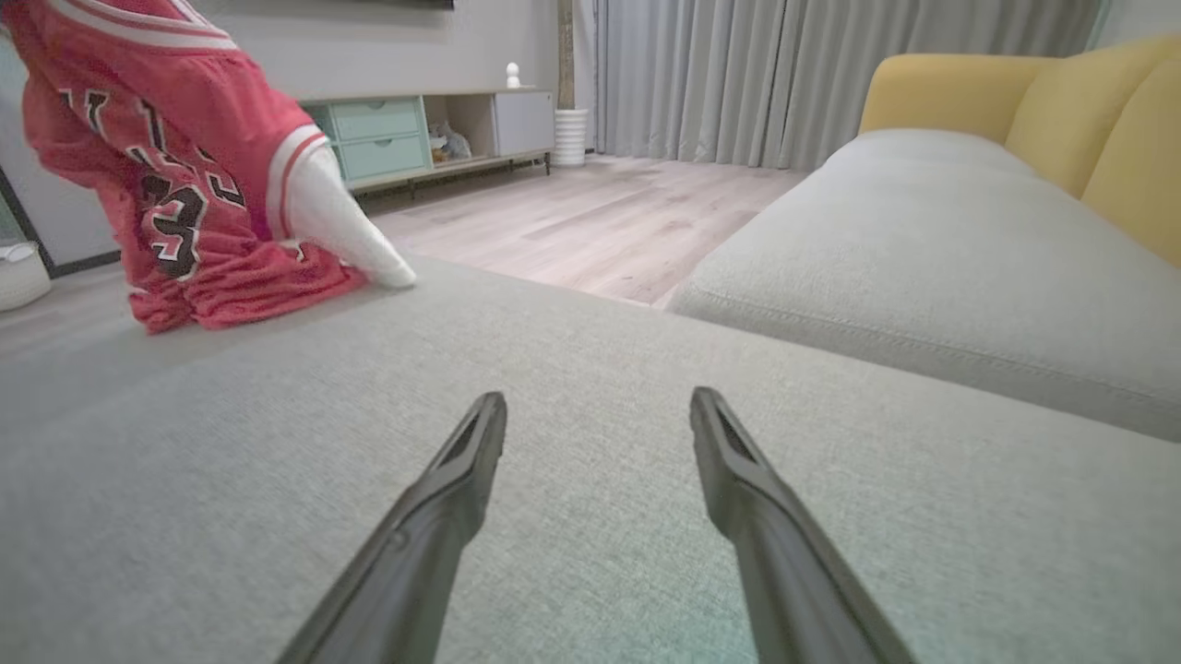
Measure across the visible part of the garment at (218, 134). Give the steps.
Actual span ≈ 14.3 cm
Opposite edges: (104, 209), (283, 93)
Span in the image = sqrt((283 - 104)^2 + (209 - 93)^2) = 213 px
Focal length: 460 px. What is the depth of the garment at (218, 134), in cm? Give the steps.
Distance = focal length * actual span / span in the image = 460 * 14.3 / 213 = 30.9 cm
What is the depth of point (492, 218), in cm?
209.7
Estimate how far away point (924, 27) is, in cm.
250.6
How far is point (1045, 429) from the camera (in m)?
0.216
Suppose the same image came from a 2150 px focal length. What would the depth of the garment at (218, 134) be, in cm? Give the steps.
Distance = focal length * actual span / span in the image = 2150 * 14.3 / 213 = 144.3 cm
